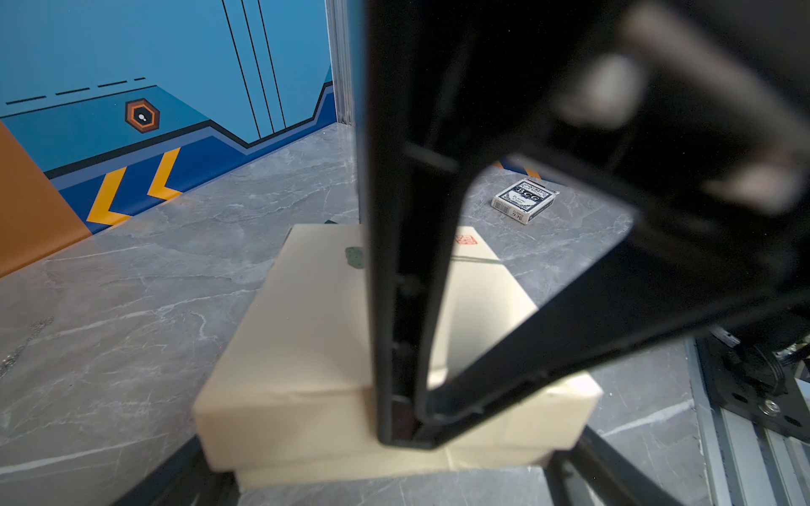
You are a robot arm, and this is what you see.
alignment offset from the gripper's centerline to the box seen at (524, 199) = 0.213m right, 0.056m down
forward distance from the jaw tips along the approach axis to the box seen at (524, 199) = 0.392m
